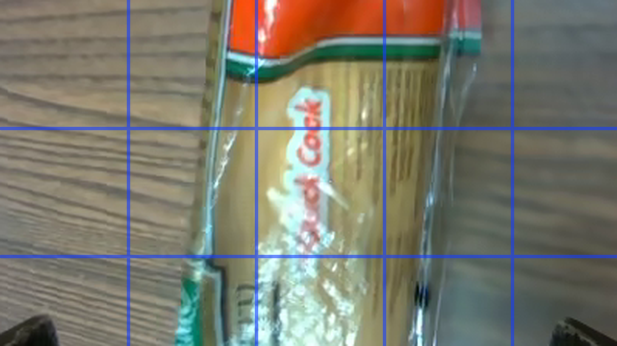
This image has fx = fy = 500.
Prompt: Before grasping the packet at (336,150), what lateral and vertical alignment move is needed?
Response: right by 8 millimeters; up by 28 millimeters

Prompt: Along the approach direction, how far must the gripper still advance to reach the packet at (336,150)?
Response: 28 millimeters

